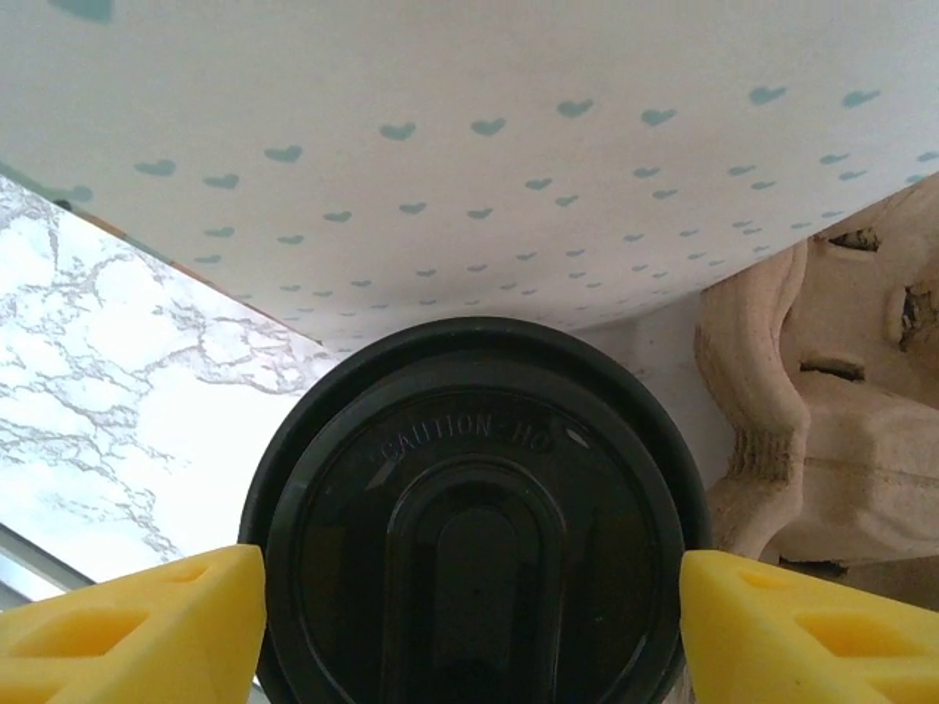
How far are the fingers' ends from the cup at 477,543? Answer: 0.005 m, roughly.
